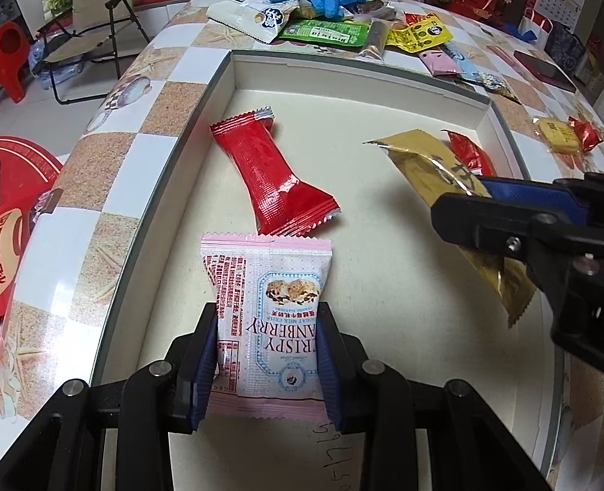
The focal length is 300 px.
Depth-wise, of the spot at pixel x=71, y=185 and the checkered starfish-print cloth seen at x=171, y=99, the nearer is the spot at pixel x=71, y=185.
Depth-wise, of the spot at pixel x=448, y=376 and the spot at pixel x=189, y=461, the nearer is the spot at pixel x=189, y=461.
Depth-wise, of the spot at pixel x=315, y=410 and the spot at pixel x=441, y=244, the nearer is the spot at pixel x=315, y=410.
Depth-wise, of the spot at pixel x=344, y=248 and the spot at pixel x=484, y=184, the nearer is the spot at pixel x=484, y=184.
